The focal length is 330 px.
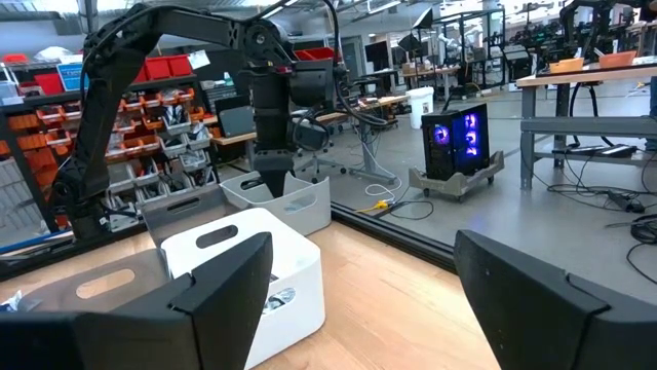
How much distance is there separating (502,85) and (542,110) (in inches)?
79.21

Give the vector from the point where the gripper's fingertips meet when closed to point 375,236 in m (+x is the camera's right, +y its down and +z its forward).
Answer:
(0.059, 0.061, 0.405)

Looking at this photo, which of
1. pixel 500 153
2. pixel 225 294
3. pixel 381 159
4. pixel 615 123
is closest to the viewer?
pixel 225 294

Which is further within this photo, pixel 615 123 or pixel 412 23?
pixel 412 23

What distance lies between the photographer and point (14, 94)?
1.815m

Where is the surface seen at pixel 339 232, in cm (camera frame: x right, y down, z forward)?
(1.4, 7.7, 54.7)

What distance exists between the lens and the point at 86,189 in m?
0.610

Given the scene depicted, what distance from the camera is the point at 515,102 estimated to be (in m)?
4.480

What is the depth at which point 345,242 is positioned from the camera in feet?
1.690

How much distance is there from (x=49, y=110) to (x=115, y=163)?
41.5 centimetres

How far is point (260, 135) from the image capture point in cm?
52.8

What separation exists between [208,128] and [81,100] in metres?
1.821

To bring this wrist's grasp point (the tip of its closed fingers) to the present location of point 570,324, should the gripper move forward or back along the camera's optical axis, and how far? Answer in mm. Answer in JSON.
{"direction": "back", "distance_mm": 49}

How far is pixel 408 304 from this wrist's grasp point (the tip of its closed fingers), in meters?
0.287

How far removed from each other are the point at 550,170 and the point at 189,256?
2.979 meters

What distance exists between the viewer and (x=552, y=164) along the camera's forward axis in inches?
107.40

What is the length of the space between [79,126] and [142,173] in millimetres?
1608

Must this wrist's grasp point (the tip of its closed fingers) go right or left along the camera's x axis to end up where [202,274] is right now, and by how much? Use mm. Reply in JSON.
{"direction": "left", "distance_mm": 39}

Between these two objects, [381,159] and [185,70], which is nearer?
[185,70]

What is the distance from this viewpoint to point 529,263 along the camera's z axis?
7.8 cm

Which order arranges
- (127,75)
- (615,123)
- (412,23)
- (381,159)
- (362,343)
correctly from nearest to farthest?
(362,343) < (127,75) < (615,123) < (381,159) < (412,23)

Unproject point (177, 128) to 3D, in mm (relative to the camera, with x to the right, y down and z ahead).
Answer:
(-969, -359, 2081)

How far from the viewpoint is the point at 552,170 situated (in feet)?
8.657

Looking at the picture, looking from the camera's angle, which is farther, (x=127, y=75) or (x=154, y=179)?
(x=154, y=179)

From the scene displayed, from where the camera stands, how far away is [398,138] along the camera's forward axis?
4.143 meters

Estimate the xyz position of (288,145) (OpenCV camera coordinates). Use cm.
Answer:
(-6.7, -6.5, 53.6)

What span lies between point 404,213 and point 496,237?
25.58 inches
